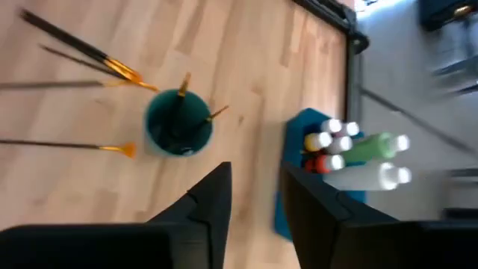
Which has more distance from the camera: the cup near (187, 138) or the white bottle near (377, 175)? The white bottle
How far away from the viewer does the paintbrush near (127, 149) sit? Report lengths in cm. 37.5 cm
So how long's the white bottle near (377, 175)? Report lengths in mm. 161 mm
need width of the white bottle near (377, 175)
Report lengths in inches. 2.0 in
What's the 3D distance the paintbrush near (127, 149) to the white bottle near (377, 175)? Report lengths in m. 0.429 m
